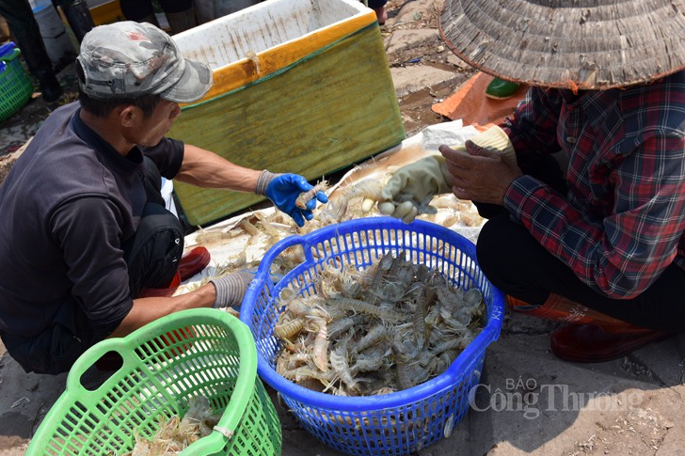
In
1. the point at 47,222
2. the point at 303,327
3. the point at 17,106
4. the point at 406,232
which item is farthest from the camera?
the point at 17,106

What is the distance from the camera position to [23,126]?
542 cm

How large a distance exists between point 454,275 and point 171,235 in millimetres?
1275

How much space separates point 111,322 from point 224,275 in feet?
2.37

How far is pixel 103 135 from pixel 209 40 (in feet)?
6.07

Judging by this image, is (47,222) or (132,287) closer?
(47,222)

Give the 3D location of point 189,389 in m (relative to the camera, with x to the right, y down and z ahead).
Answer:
(-0.61, 0.65, 2.40)

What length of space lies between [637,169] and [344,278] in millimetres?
1390

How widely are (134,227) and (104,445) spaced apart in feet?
2.76

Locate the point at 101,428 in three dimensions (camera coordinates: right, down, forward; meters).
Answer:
(-0.88, 0.73, 2.18)

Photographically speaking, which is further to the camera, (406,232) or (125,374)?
(406,232)

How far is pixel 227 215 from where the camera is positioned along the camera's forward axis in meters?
3.81

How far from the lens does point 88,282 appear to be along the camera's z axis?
2195mm

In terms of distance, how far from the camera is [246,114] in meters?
3.51

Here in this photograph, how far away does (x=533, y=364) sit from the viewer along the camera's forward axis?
96.8 inches

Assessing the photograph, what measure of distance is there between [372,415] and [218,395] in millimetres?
728

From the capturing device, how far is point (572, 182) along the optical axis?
209 centimetres

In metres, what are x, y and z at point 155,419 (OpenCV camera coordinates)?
(-0.74, 0.76, 2.38)

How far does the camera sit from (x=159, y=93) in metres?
2.19

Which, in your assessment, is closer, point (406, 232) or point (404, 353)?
point (404, 353)

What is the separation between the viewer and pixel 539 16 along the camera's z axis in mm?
1570

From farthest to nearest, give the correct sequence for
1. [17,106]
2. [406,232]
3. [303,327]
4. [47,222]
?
[17,106] > [406,232] > [303,327] > [47,222]

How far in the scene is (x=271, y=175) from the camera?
3.00 m
